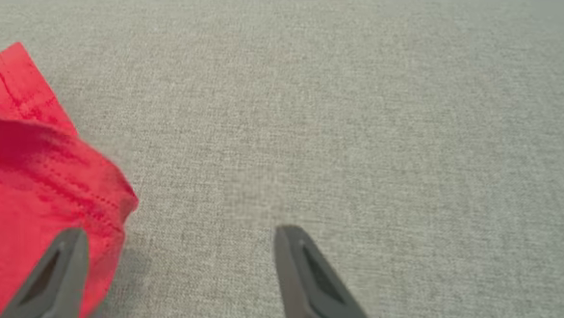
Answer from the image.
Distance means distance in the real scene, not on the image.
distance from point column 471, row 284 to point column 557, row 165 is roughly 0.082 m
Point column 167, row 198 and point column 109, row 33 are 0.154 m apart.
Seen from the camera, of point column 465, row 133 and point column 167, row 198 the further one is point column 465, row 133.
